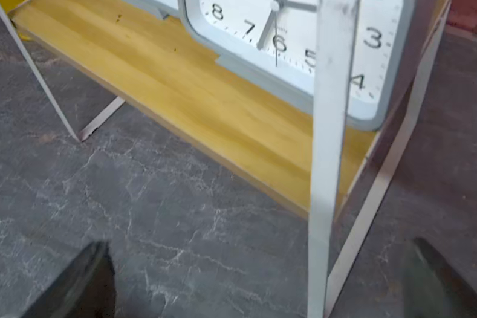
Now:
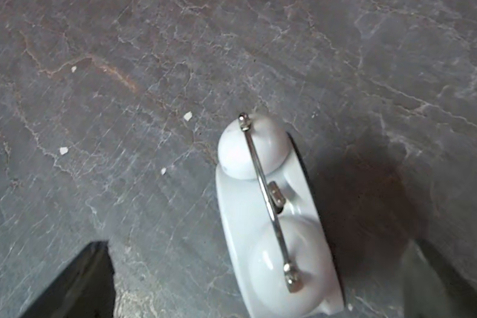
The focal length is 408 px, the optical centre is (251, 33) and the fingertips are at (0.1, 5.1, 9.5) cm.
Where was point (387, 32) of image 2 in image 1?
[152, 191]
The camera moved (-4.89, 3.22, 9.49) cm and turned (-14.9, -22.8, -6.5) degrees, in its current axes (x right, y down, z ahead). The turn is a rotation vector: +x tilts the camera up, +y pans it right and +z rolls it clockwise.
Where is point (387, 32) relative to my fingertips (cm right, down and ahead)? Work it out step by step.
In image 1: (152, 191)
Lens distortion: small
With the camera's turn undone = (152, 191) rotated by (14.9, 22.8, 6.5) degrees = (308, 73)
Shift in x = 308 - 387 = -79 px
Pixels from centre = 308 - 251 = 57 px
Depth = (focal length · move right - pixels from centre · move ahead) / shift = (408 · (-4.89) - 57 · 9.49) / (-79) = (-1995.12 - 540.93) / (-79) = -2536.05 / (-79) = 32.1 cm
Right of the camera = (x - centre x) · depth / focal length = (387 - 251) · 32.1 / 408 = 10.7 cm
Down from the camera = (y - centre y) · depth / focal length = (32 - 33) · 32.1 / 408 = -0.1 cm
Offset = (right, down, depth) - fingertips = (10.7, -0.1, 32.1) - (0.1, 5.1, 9.5) = (10.6, -5.2, 22.6) cm
Between the fingers? no
